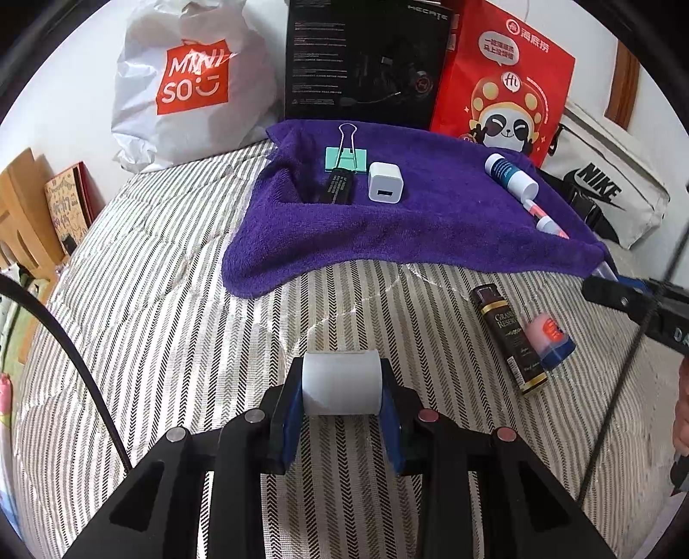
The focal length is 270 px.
Pick the nearer of the surface at (207, 130) and the white charger @ (384, 183). Format: JSON
Answer:
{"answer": "white charger @ (384, 183)"}
Pick the nearer of the surface at (228, 225) and the white cylinder @ (342, 381). Format: JSON
Answer:
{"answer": "white cylinder @ (342, 381)"}
Pick the nearer of the black stick @ (338, 187) and the pink-and-blue stick @ (549, 338). Format: JSON
Answer:
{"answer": "pink-and-blue stick"}
Pick the nearer of the green binder clip @ (345, 157) and the surface at (135, 308). Format: JSON
Answer:
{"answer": "surface at (135, 308)"}
Pick the nearer of the surface at (256, 382) and the surface at (285, 77). Format: JSON
Answer:
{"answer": "surface at (256, 382)"}
Pick the nearer of the surface at (491, 158) and the surface at (261, 305). Format: JSON
Answer:
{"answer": "surface at (261, 305)"}
Tell me how far it is between the white cylinder @ (342, 381) and the black stick @ (338, 187). In inches, please. A rough figure will do. Format: JSON
Answer:
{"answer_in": 6}
Could you work out the distance between the green binder clip @ (345, 157) and the white charger @ (384, 183)? In inches, please. A rough figure will do. Format: JSON
Answer:
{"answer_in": 3}
